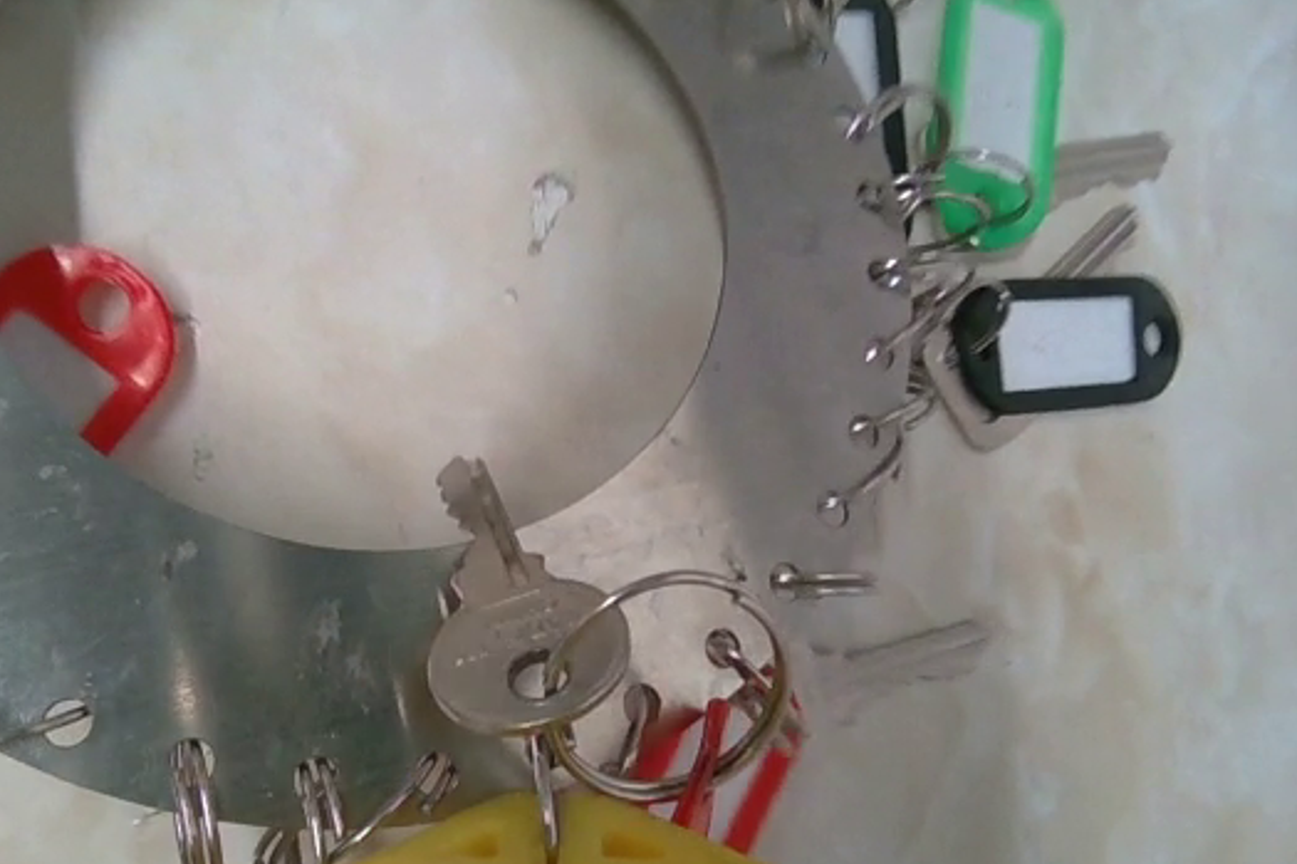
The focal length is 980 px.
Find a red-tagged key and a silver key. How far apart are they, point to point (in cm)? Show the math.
Red-tagged key: pixel (45, 285), depth ≈ 11.3 cm
Silver key: pixel (491, 649), depth ≈ 10.4 cm
Offset in the image plane ≈ 6.7 cm
Depth offset = 11.3 − 10.4 = 0.9 cm
Total distance = √(offset in the image plane² + depth offset²) = √(6.7² + 0.9²) = 6.8 cm
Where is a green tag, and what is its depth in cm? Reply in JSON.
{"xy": [1003, 48], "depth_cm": 15.9}
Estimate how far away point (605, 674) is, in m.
0.101
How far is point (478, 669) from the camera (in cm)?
10.2
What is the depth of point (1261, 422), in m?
0.178
